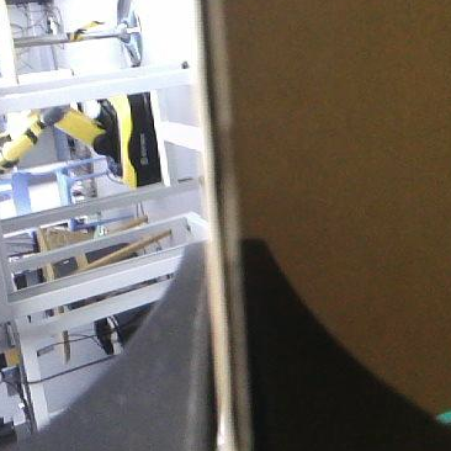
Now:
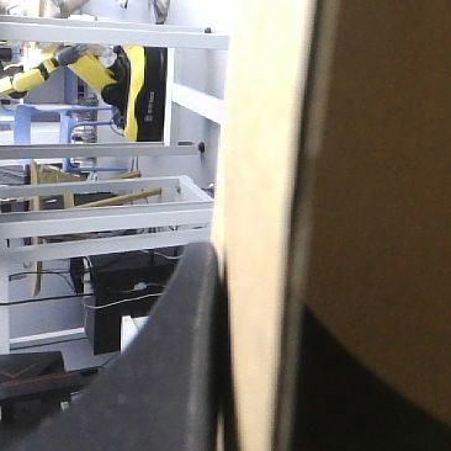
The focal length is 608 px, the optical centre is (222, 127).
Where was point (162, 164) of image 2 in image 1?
[166, 205]
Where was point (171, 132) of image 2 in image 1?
[169, 171]
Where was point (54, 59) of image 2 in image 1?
[40, 122]
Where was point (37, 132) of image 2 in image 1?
[36, 194]
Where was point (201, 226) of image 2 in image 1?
hidden
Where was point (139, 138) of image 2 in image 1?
[139, 183]
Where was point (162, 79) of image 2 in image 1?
[149, 121]
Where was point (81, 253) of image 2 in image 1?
[105, 313]
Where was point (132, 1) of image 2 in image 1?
[105, 49]
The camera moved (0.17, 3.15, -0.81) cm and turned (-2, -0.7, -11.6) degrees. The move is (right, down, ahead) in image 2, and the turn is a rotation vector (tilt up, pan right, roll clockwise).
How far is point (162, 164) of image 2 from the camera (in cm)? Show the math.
Match in image 1: (166, 205)
Lens distortion: small
Corrected for the turn = (166, 205) rotated by (2, 0.7, 11.6) degrees = (161, 172)
Shift in y = 172 − 164 = 8 px, too small to triangulate
Depth ≈ 339.9 cm
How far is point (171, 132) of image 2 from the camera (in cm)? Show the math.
Match in image 1: (169, 171)
Lens distortion: small
Corrected for the turn = (169, 171) rotated by (2, 0.7, 11.6) degrees = (171, 139)
Shift in y = 139 − 132 = 7 px, too small to triangulate
Depth ≈ 328.8 cm
